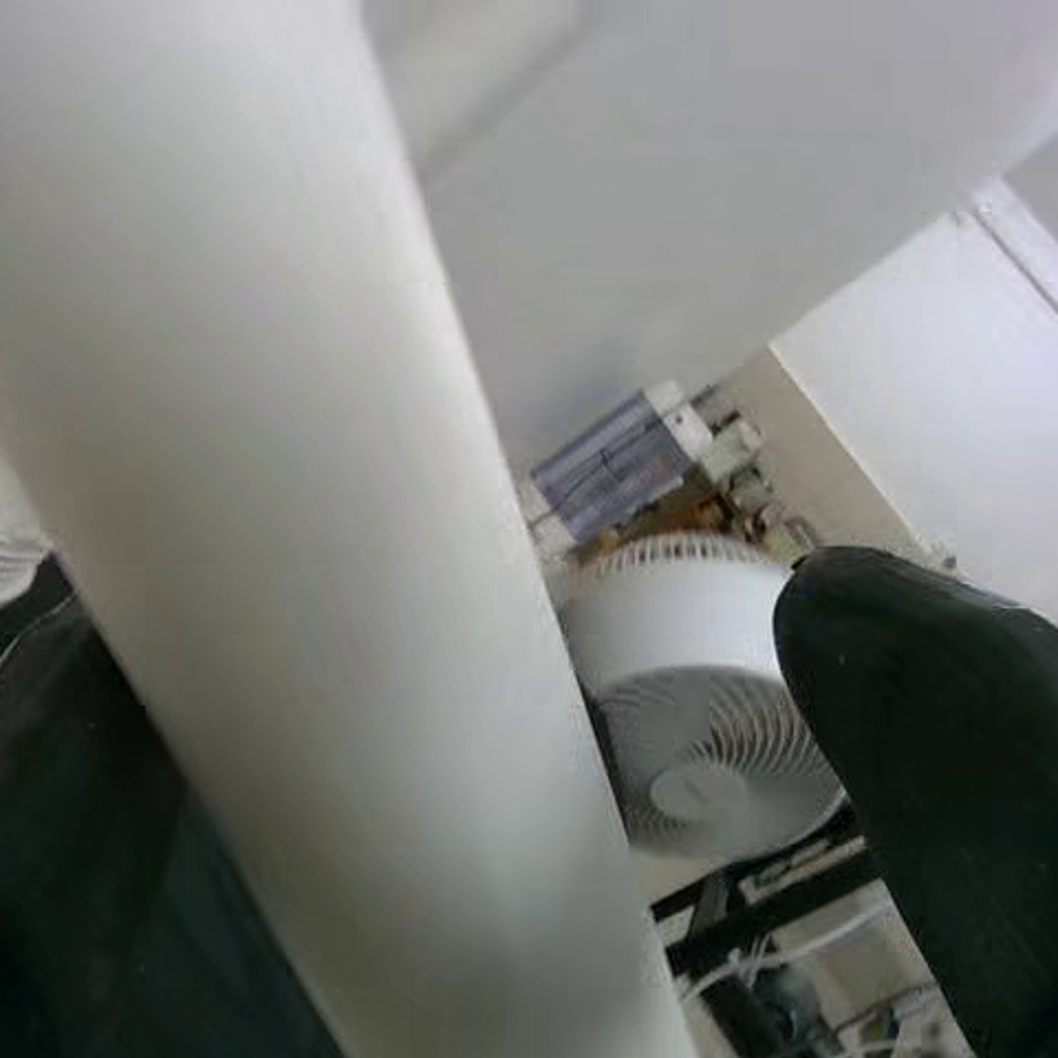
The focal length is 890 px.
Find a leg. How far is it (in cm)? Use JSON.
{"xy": [276, 554], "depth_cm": 5.8}
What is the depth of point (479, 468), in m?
0.062
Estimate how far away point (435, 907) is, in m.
0.069
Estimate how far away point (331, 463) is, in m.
0.057
